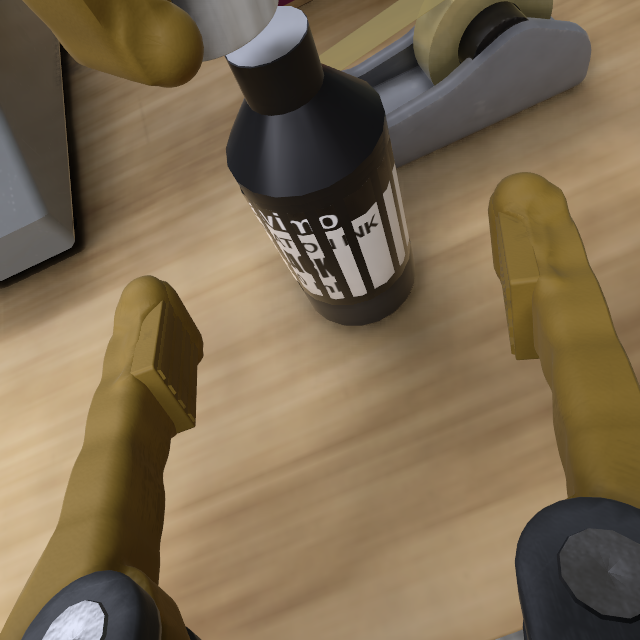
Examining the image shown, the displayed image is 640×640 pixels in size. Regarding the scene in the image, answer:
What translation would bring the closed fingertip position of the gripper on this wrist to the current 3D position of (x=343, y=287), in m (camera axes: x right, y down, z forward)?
(0.007, -0.001, 0.066)

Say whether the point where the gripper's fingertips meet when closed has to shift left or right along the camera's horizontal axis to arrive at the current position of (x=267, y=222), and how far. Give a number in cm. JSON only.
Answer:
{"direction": "left", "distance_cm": 2.2}

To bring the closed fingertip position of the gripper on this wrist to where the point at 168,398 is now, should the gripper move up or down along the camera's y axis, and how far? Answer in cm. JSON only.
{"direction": "down", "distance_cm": 3.1}

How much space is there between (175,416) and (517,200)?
0.308ft

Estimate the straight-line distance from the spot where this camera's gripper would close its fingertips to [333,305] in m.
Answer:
0.082

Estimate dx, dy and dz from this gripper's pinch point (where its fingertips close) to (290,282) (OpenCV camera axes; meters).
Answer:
(-0.019, -0.007, 0.125)

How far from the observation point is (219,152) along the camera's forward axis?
32.1 centimetres

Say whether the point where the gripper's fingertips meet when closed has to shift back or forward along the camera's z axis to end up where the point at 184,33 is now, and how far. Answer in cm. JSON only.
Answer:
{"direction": "back", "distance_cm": 4.3}

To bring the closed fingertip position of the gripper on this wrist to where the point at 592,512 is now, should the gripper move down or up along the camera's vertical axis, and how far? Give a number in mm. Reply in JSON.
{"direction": "down", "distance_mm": 35}

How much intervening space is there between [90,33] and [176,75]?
16 millimetres

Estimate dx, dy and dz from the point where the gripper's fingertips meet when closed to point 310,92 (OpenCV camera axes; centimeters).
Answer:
(-0.6, -5.3, 0.5)

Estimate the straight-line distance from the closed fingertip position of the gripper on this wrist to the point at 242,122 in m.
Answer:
0.059

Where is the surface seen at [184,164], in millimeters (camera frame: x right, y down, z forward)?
(-91, -104, 325)

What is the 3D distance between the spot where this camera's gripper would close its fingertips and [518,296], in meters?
0.055

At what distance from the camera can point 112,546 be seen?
7.7cm

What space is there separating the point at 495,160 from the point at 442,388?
0.426 ft

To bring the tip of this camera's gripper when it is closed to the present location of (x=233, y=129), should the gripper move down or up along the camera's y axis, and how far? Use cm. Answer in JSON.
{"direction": "up", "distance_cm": 5.1}

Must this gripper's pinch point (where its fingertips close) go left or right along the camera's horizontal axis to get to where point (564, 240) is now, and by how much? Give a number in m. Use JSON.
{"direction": "right", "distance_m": 0.047}

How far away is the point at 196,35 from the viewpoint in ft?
0.311

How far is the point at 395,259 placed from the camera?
0.202m
